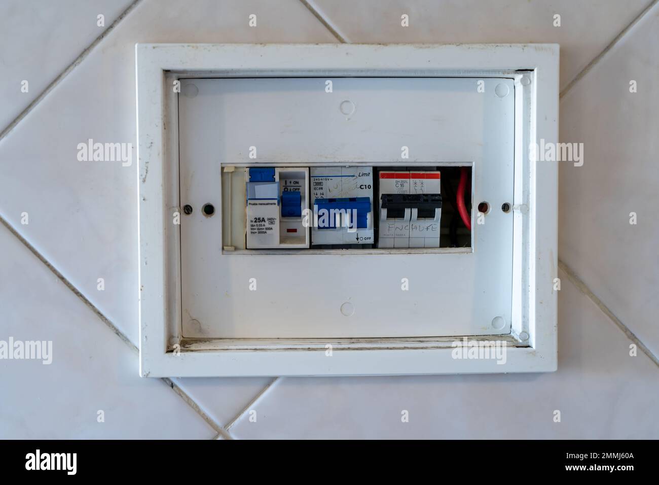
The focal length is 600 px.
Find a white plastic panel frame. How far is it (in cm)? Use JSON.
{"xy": [346, 351], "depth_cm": 33.1}
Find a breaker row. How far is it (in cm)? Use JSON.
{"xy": [342, 207], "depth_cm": 34.1}
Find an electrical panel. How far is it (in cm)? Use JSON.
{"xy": [346, 209], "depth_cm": 34.2}
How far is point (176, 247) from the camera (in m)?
0.333
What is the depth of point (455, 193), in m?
0.354
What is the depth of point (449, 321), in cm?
34.4
